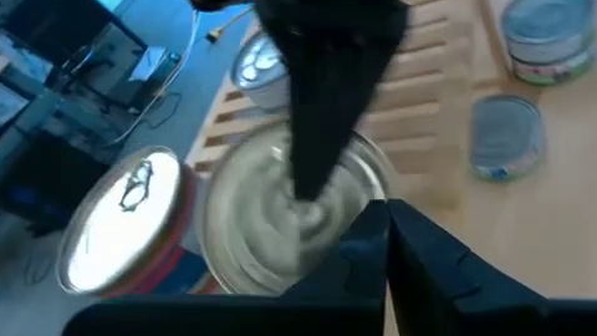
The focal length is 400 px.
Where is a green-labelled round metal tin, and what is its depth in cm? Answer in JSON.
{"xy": [506, 125], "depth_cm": 38.9}
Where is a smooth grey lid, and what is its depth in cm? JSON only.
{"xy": [547, 14], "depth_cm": 39.4}
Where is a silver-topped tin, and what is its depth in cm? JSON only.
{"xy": [258, 75], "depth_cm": 33.1}
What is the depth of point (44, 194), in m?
2.38
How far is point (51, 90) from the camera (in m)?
2.78
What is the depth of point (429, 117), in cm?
25.9
